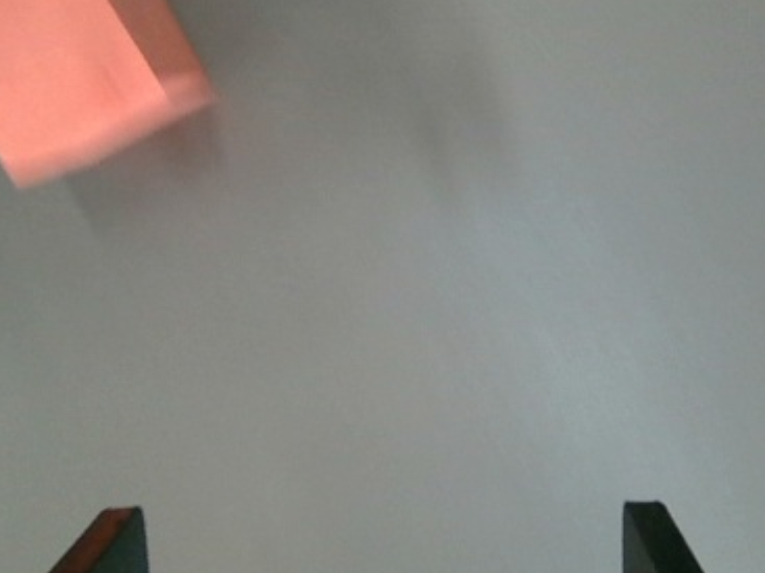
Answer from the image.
the orange block seen at column 51, row 28 separation from fingertips:
181 mm
